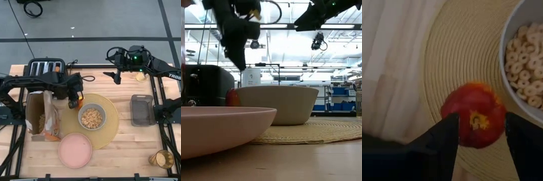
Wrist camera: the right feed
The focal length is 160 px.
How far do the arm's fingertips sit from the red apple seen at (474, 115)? About 46 millimeters.
